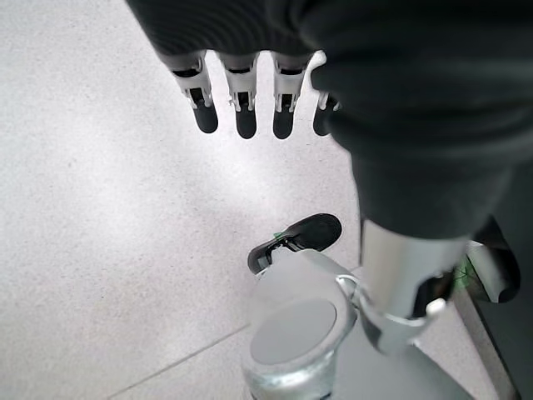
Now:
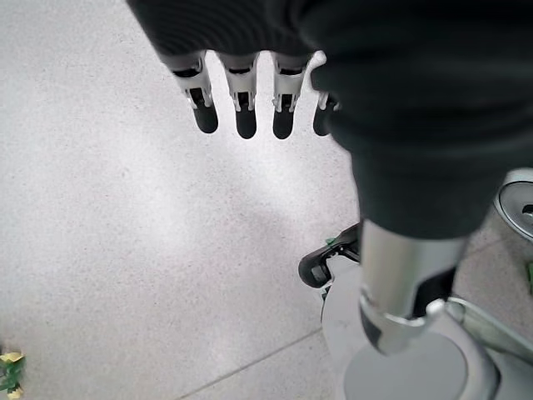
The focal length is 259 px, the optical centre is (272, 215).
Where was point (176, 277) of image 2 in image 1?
[126, 270]
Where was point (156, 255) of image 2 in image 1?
[104, 248]
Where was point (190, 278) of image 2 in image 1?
[140, 271]
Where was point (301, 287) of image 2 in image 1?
[250, 278]
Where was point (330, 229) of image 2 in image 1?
[278, 224]
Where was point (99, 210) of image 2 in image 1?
[42, 201]
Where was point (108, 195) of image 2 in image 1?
[53, 185]
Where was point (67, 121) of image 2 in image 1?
[9, 106]
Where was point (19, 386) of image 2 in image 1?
out of view
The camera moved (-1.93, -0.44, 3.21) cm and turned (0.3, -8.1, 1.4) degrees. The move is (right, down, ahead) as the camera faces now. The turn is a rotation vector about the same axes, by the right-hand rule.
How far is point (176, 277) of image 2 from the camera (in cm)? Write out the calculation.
In image 1: (126, 270)
Lens distortion: small
Corrected for the turn = (126, 270) rotated by (-0.3, 8.1, -1.4) degrees = (172, 271)
Shift in y = 271 - 277 = -6 px, too small to triangulate
Estimated depth ≈ 46.5 cm
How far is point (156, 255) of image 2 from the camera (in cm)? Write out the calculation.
In image 1: (104, 248)
Lens distortion: small
Corrected for the turn = (104, 248) rotated by (-0.3, 8.1, -1.4) degrees = (153, 250)
Shift in y = 250 - 255 = -5 px, too small to triangulate
Estimated depth ≈ 47.4 cm
